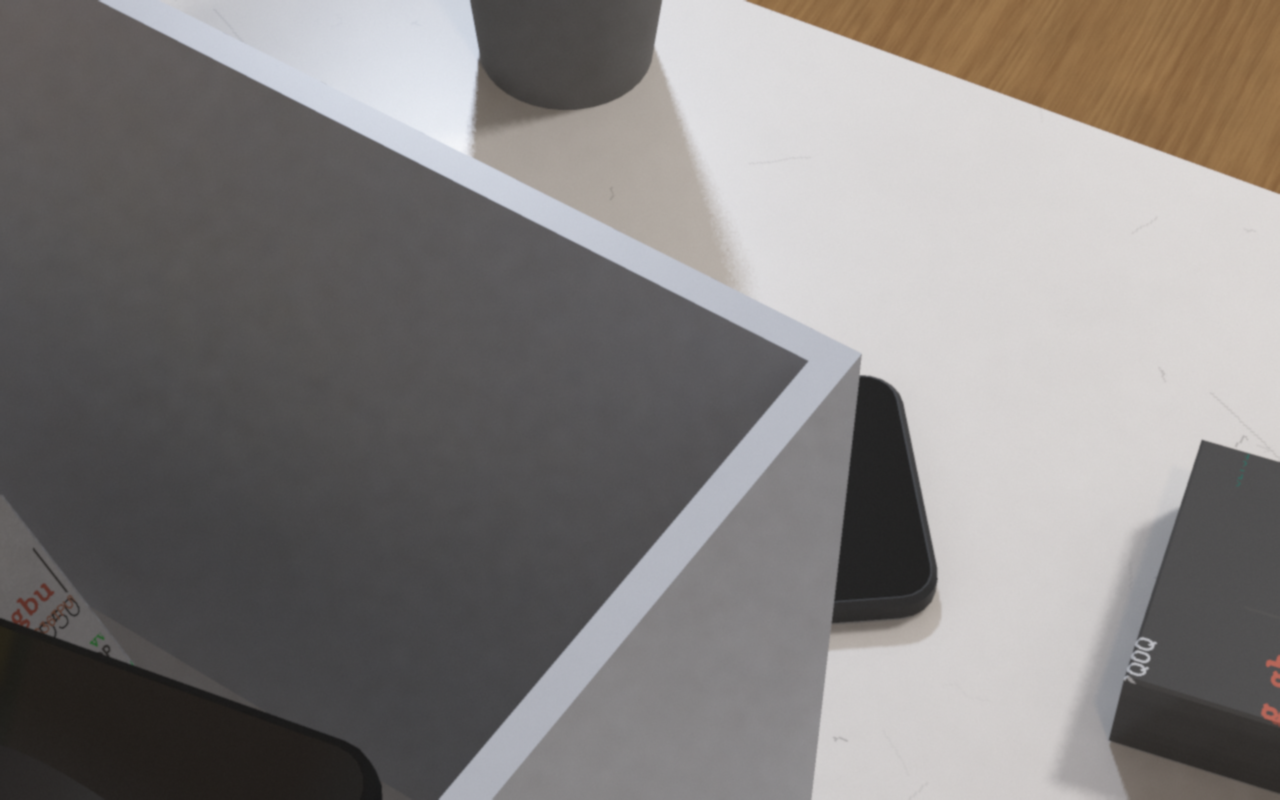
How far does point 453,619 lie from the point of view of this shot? 24 inches
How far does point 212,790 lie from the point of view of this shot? 21 inches
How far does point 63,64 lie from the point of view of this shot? 22 inches
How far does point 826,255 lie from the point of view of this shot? 32 inches
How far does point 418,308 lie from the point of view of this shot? 22 inches
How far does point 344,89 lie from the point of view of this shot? 33 inches
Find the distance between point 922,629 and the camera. 29 inches
